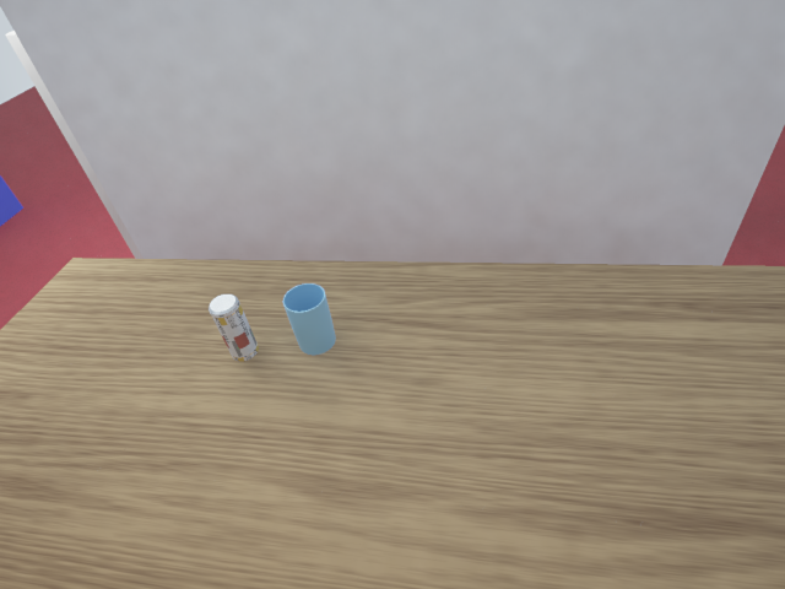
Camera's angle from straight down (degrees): 48
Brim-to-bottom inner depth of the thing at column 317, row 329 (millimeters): 110
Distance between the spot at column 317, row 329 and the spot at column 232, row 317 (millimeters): 149
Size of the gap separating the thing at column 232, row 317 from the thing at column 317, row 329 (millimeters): 77
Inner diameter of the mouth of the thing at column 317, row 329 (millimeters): 72
